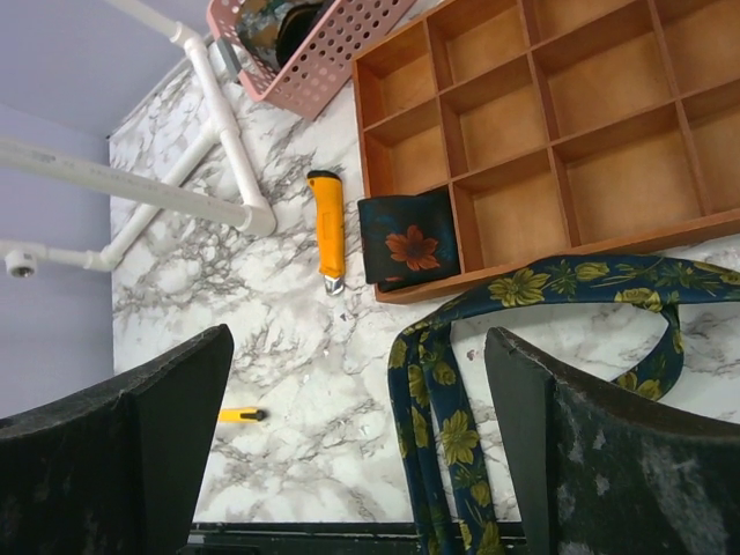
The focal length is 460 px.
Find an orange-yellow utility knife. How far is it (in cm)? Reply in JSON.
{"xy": [325, 184], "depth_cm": 50.7}
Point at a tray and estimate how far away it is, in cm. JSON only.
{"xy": [504, 93], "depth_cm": 41.0}
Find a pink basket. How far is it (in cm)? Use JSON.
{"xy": [353, 23], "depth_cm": 47.1}
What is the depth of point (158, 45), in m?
0.739
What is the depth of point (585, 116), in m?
0.369
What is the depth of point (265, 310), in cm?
57.2
